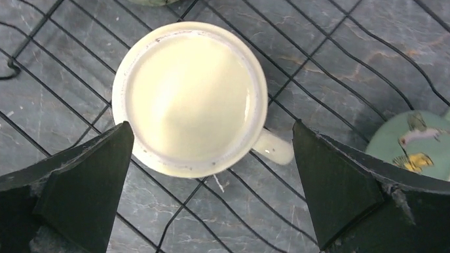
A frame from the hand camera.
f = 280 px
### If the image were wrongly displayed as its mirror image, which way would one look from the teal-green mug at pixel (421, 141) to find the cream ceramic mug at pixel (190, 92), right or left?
Right.

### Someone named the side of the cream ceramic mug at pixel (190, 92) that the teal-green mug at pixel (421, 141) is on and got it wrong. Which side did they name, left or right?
Left.

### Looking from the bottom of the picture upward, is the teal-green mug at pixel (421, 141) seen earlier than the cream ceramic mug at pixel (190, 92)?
Yes.

